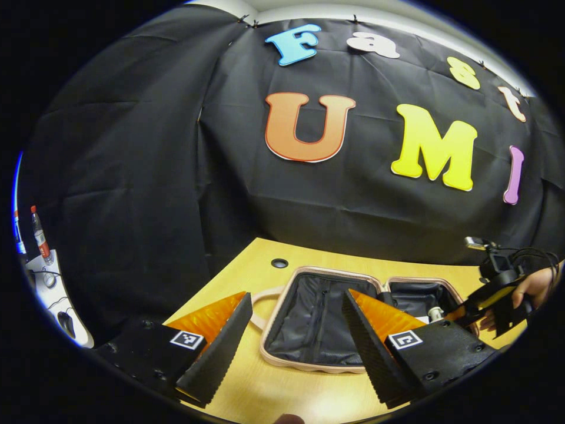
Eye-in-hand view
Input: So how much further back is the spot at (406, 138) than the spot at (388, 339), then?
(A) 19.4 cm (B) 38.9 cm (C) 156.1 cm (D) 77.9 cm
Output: B
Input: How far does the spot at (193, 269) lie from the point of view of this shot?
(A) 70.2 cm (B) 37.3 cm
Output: A
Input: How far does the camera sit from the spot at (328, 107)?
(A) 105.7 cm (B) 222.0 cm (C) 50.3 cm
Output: C
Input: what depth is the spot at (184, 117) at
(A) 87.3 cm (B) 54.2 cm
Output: B
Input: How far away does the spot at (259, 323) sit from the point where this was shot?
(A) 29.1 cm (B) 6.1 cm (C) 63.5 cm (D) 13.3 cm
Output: A
